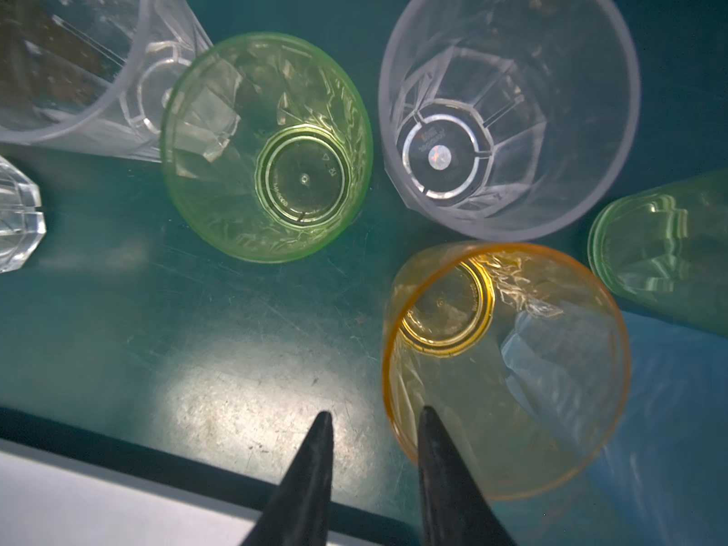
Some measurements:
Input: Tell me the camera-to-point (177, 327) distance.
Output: approximately 19.4 cm
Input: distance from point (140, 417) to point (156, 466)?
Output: approximately 3.1 cm
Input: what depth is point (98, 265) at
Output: approximately 18.7 cm
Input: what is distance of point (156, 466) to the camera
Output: approximately 20.5 cm
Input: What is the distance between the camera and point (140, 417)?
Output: approximately 20.1 cm
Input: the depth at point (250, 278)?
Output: approximately 19.0 cm
